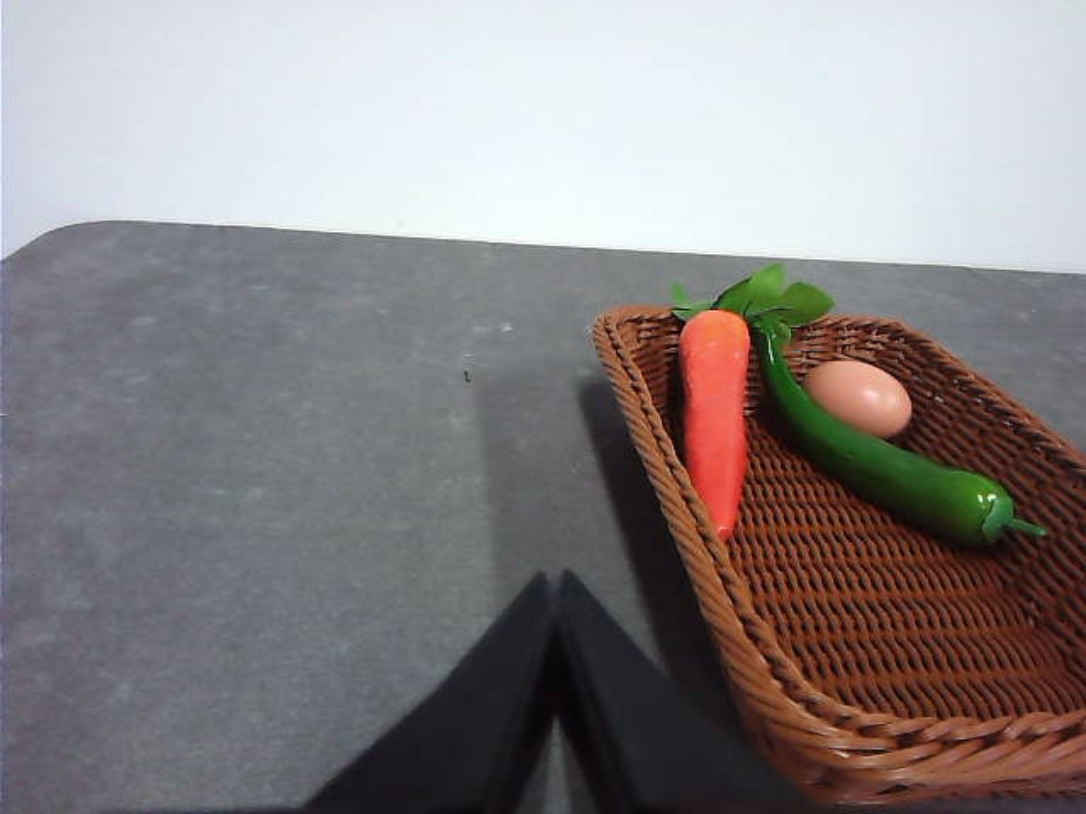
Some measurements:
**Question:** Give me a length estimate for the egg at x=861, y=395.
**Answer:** Approximately 2.2in.

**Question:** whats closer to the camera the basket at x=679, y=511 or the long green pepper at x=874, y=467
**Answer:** The basket.

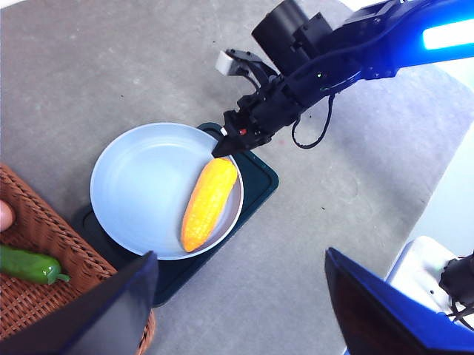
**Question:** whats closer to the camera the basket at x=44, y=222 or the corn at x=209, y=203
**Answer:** The basket.

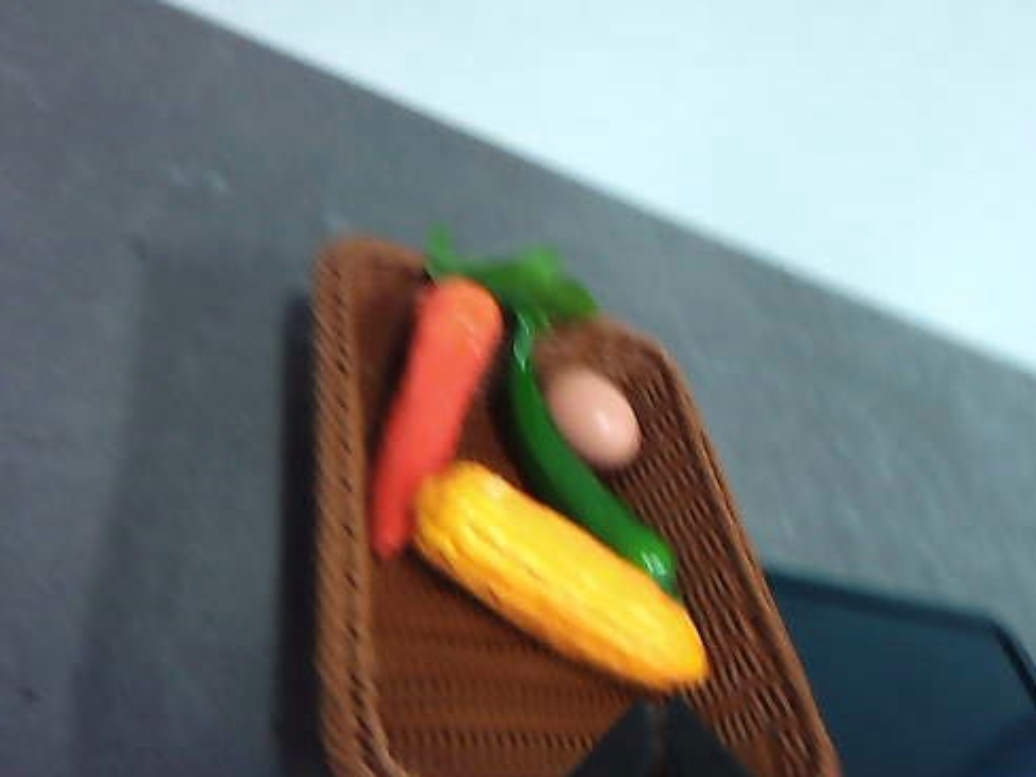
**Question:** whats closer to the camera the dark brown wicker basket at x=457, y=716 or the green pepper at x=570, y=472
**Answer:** The dark brown wicker basket.

